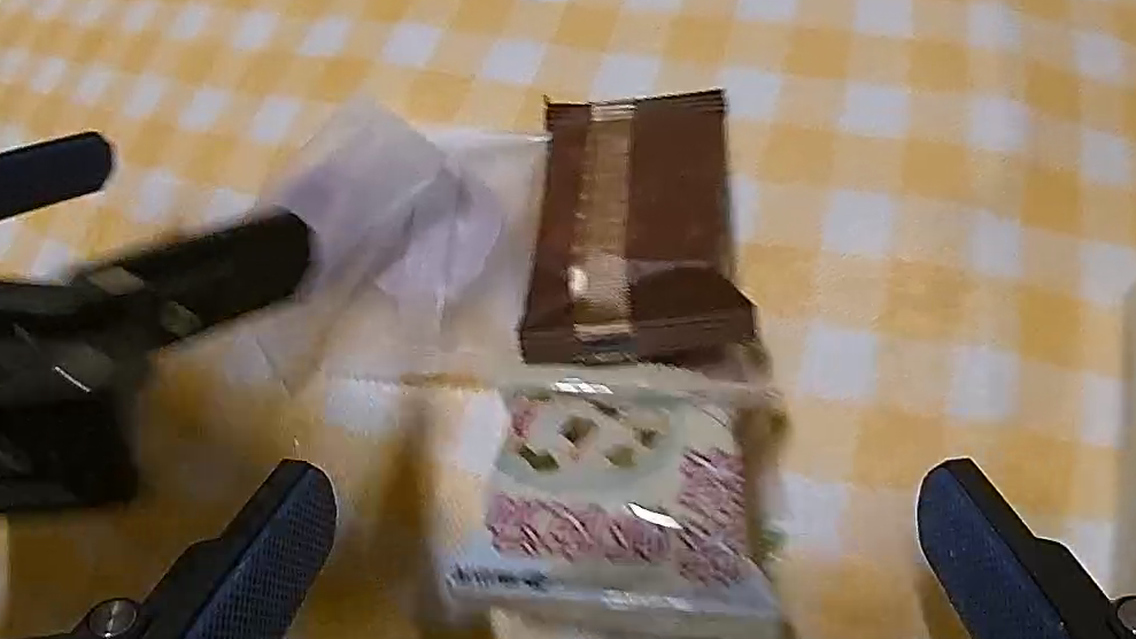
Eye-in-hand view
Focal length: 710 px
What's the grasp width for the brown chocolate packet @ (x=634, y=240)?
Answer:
1.8in
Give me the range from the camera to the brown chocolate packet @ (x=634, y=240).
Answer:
6.4in
